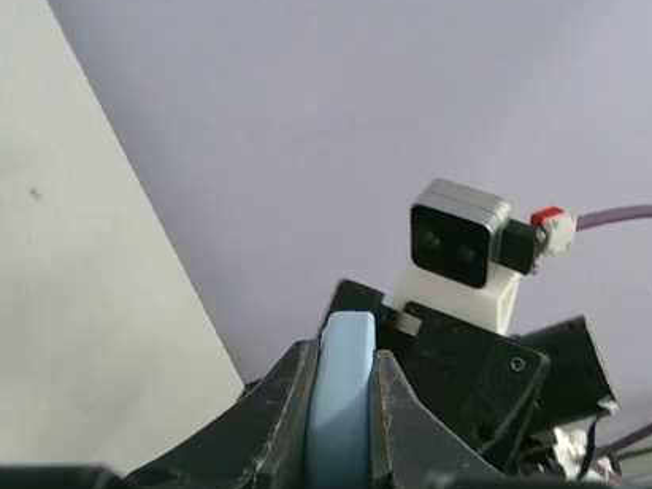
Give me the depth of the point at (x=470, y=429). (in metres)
0.254 m
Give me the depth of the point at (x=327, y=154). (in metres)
0.777 m
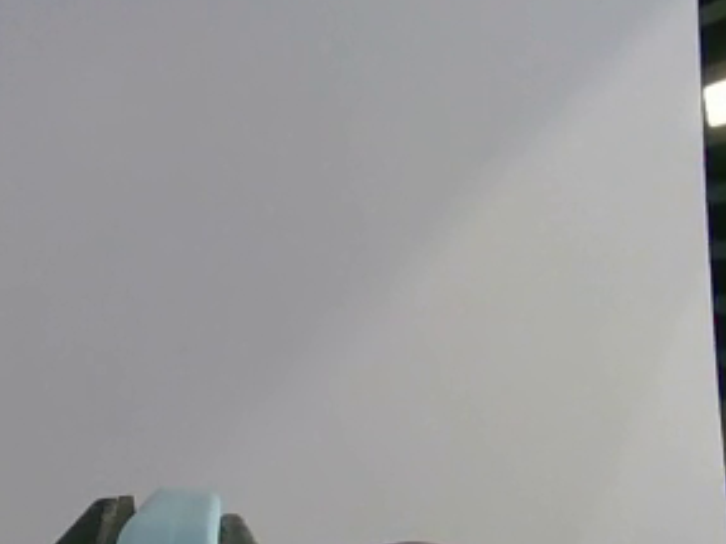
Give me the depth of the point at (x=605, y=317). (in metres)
0.925 m
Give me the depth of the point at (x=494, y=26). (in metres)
0.890 m
